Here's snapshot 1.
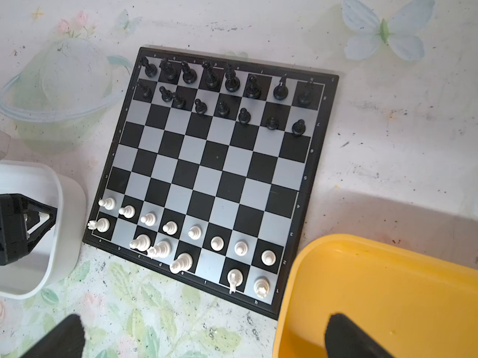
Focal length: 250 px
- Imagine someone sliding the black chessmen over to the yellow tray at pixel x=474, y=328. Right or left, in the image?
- right
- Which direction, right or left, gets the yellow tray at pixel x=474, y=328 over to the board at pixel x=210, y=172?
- left
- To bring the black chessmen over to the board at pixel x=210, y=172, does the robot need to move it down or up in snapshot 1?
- down
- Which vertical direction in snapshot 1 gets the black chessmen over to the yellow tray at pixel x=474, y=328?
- down
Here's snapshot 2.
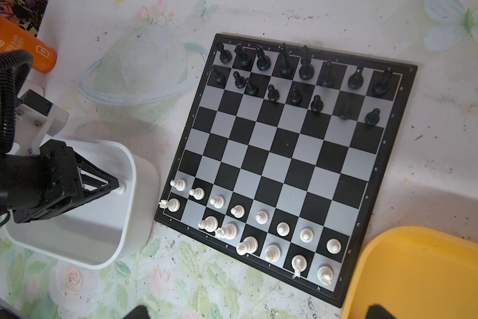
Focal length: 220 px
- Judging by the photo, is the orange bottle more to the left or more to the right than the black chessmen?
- left
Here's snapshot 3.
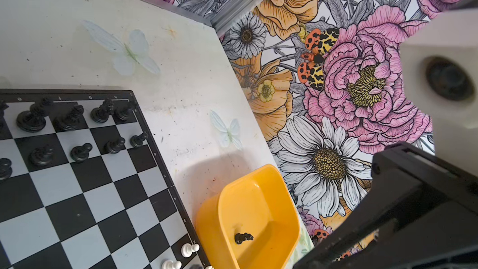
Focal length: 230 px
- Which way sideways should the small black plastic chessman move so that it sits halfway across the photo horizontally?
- right
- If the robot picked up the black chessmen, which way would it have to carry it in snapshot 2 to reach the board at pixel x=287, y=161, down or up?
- down
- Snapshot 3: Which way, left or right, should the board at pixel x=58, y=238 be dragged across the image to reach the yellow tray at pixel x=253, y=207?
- right
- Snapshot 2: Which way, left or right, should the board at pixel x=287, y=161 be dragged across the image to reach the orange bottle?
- left
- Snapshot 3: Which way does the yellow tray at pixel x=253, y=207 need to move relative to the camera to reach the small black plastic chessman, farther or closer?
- closer
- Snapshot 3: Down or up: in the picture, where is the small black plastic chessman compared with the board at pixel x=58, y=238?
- up
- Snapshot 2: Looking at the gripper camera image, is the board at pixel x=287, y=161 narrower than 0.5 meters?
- yes
